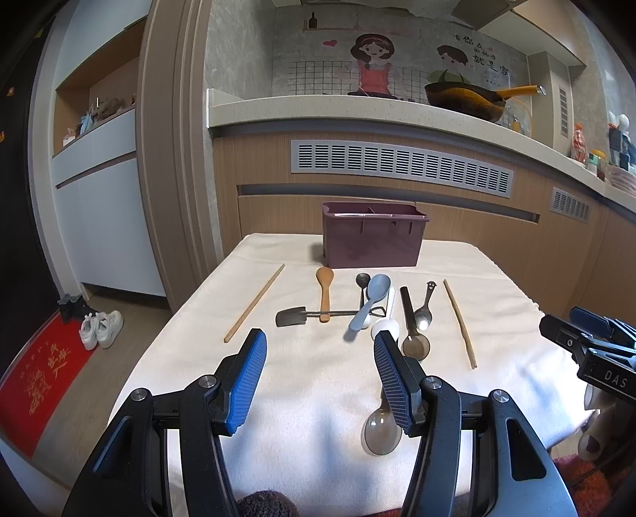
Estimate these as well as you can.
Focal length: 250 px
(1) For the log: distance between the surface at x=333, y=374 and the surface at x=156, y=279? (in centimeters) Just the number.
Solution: 104.3
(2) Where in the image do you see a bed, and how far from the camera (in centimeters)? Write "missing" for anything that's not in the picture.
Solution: missing
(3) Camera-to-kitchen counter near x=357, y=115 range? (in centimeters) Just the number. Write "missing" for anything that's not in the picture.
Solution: 44.1
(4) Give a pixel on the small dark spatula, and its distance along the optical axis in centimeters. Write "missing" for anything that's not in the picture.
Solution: x=292, y=316, 31.5cm
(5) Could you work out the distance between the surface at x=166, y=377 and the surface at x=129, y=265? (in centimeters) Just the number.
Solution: 104.2
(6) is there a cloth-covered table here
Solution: Yes.
